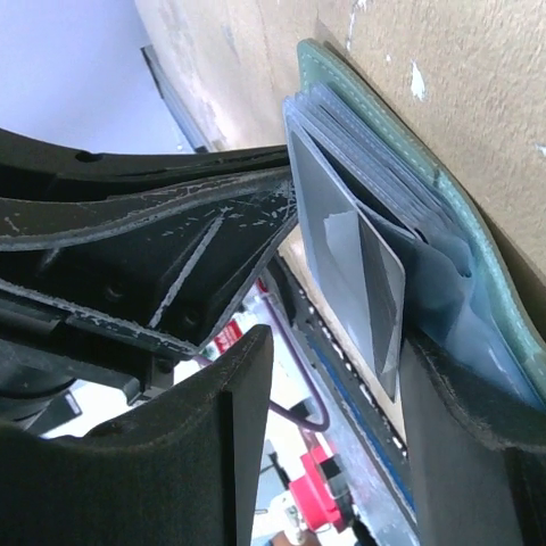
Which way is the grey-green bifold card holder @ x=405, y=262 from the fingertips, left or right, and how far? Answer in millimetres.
Right by 17 millimetres.

